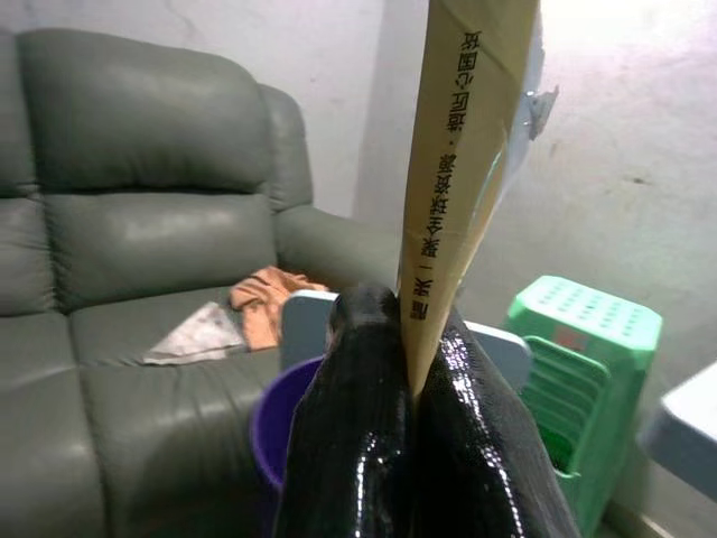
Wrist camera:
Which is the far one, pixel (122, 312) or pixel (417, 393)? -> pixel (122, 312)
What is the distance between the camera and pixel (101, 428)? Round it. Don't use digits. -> sixty-five centimetres
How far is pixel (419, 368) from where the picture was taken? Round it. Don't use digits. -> seven centimetres
